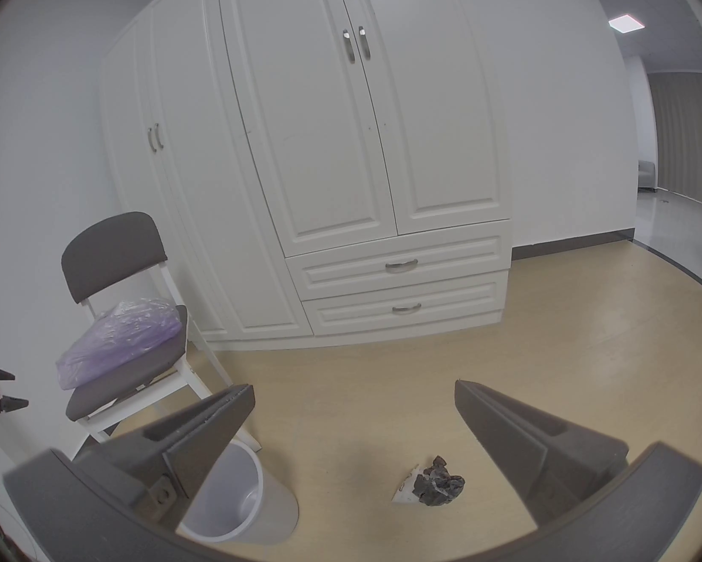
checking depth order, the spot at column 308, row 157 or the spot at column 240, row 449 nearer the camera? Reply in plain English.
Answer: The spot at column 240, row 449, it seems.
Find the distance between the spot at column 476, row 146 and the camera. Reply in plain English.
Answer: Approximately 535 mm.
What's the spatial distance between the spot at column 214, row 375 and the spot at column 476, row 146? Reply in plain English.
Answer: The distance is about 1393 mm.
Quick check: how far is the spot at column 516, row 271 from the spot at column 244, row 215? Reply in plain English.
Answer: It's about 1418 mm.
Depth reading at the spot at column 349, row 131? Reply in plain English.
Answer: Somewhere near 561 mm.
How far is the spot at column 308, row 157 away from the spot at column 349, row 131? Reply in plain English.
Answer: About 147 mm apart.
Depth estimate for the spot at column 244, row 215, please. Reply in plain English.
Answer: The camera is 707 mm from the spot at column 244, row 215.
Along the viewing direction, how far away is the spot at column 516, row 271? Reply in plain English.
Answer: Its depth is about 1108 mm.
